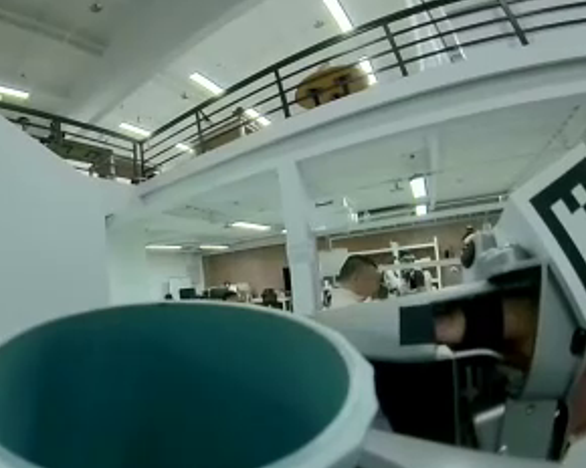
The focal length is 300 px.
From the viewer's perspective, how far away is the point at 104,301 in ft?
6.561

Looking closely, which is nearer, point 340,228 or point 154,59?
point 340,228

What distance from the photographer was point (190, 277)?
7742 millimetres

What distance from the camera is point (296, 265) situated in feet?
11.026

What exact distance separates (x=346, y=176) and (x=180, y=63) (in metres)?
4.208

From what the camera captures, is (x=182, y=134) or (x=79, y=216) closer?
(x=79, y=216)

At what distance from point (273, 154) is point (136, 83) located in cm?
350.5

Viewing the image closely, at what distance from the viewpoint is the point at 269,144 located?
3566mm

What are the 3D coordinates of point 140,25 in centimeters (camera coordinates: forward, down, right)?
(457.7, -392.1, -234.2)

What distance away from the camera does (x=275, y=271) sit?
27.959 ft

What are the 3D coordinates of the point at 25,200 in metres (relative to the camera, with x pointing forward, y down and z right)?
(1.518, -0.293, -1.747)

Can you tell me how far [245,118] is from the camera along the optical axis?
4.546 m

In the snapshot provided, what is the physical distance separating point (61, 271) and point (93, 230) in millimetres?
454

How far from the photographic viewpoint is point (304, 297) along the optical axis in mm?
3297

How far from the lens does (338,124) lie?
10.830 ft

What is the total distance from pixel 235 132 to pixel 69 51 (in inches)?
163.76

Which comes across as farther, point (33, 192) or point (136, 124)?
point (136, 124)

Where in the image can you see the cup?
(154, 460)
